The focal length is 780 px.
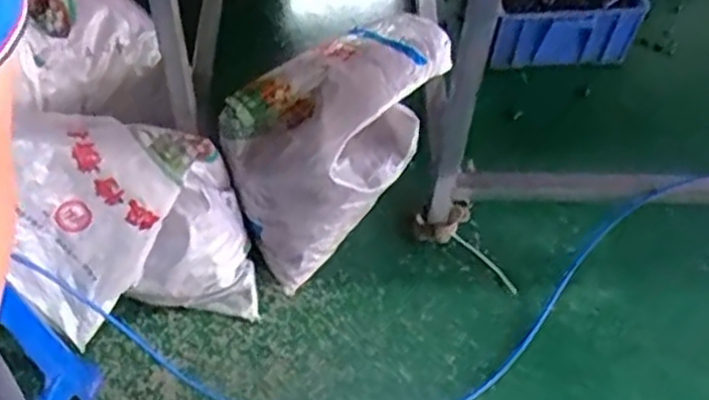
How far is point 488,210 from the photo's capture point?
5.436ft

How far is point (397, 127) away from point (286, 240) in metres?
0.305

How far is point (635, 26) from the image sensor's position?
1.879m

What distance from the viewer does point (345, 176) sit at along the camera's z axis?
1.423 m

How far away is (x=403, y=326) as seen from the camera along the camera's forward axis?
154.5 centimetres

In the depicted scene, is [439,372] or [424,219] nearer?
[439,372]

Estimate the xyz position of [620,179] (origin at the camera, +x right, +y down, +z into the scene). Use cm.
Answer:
(52.9, -3.9, 160.5)

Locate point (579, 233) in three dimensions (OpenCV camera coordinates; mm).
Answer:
(471, 71, 1681)

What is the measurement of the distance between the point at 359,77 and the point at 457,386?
624 millimetres

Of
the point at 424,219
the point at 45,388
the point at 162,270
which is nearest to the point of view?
the point at 45,388

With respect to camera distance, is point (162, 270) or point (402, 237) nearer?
point (162, 270)

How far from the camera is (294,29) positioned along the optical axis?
7.033 feet

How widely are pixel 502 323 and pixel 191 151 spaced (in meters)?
0.685

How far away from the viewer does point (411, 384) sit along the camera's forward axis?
1.454 meters

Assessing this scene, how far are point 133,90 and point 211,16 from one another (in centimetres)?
35.9

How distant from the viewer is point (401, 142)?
1.526m

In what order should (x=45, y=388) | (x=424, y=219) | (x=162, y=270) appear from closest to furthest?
(x=45, y=388) → (x=162, y=270) → (x=424, y=219)

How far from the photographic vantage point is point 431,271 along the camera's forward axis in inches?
63.63

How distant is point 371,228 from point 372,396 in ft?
1.192

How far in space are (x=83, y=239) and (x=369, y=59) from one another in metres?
0.663

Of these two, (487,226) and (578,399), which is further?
(487,226)

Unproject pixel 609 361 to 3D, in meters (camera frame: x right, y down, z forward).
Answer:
(0.491, 0.311, 1.539)

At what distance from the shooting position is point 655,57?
2015mm
